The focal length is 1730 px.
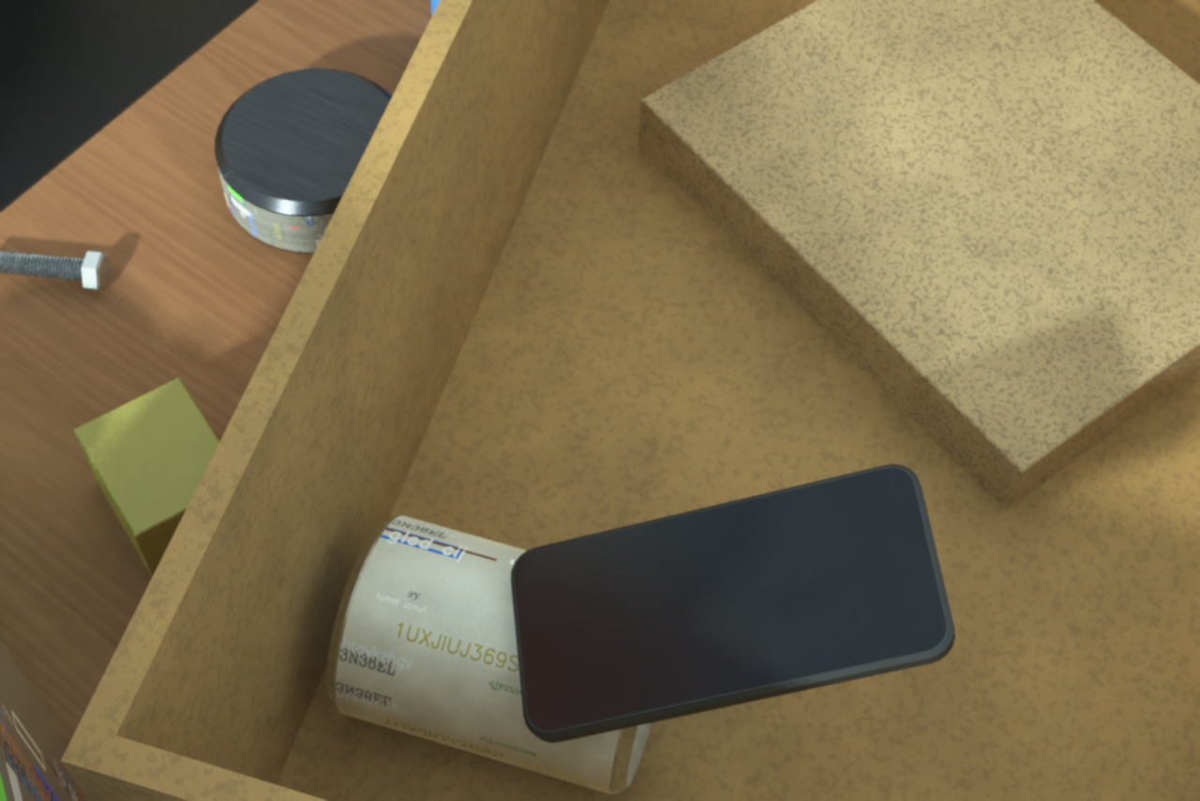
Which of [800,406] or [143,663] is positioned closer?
[143,663]

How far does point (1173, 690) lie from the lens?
65.6 centimetres

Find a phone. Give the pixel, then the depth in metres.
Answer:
(729, 605), 0.560 metres

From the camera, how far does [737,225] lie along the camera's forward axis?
759 millimetres

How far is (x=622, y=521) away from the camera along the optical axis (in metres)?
0.692

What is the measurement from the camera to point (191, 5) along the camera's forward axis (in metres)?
1.847

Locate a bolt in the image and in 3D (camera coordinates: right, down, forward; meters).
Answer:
(59,267), at (-0.233, -0.057, 0.745)

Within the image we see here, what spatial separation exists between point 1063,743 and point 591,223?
0.987 ft

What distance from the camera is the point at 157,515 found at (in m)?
0.648

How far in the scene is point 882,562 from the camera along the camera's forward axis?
1.811 feet

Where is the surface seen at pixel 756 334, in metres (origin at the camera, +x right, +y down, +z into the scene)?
(0.067, -0.028, 0.743)

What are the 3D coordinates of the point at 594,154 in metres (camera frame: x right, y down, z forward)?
(-0.002, -0.113, 0.796)

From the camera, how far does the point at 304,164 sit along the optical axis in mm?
748

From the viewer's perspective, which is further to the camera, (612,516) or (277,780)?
(612,516)

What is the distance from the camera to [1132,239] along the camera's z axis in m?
0.733

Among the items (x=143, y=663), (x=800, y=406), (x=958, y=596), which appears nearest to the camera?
(x=143, y=663)

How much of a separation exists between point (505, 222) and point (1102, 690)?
1.031 feet

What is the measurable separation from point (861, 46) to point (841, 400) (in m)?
0.176

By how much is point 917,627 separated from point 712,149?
0.287m
